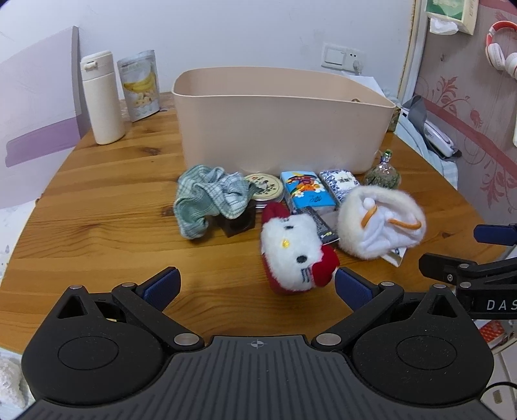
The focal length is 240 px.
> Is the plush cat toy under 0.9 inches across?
No
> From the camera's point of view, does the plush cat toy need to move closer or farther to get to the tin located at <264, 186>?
Farther
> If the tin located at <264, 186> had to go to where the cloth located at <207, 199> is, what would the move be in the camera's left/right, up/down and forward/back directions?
Left 2.0 inches; down 0.7 inches; back 2.8 inches
